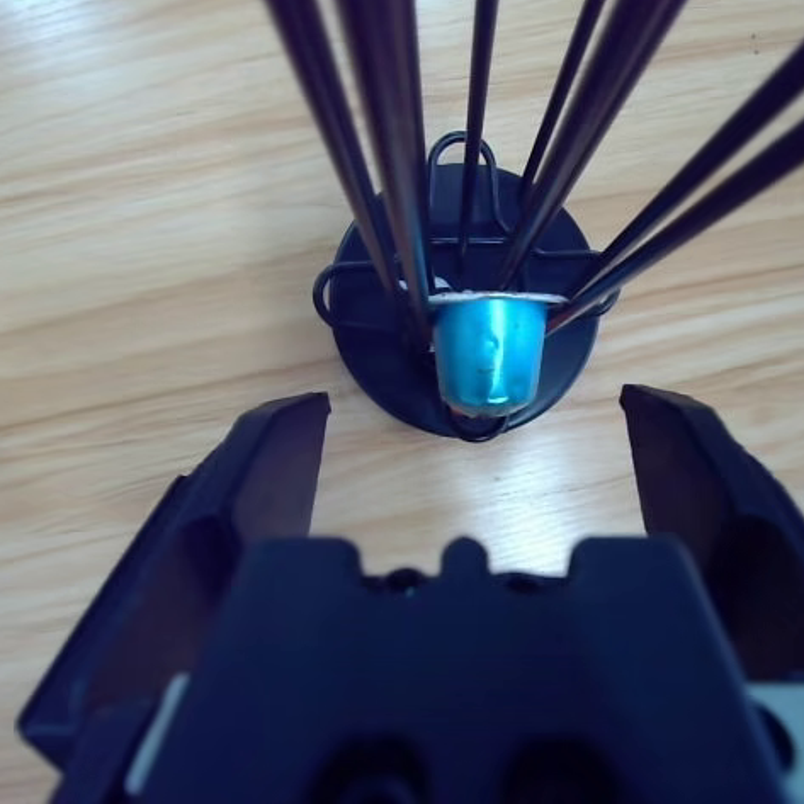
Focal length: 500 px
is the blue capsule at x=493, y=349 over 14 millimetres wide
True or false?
true

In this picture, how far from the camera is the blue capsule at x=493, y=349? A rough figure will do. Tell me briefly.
I'd estimate 107 millimetres.

